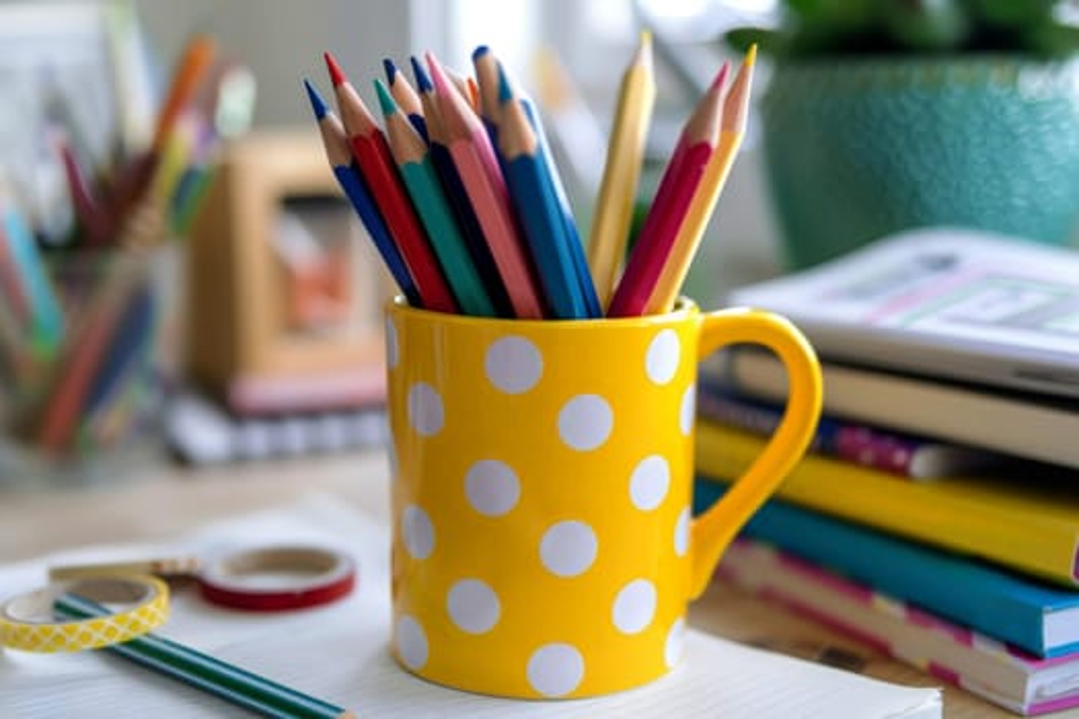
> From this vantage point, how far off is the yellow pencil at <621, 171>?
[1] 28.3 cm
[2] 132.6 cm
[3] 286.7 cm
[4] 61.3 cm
4
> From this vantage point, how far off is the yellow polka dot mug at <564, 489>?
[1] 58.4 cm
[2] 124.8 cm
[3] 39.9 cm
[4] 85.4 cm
1
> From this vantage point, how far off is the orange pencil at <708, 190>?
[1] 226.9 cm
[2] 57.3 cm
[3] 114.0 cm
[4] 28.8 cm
2
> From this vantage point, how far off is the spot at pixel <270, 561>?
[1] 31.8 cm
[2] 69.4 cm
2
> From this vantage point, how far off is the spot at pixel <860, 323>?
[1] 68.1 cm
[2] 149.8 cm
1
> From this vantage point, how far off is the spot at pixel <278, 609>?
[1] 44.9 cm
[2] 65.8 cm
2
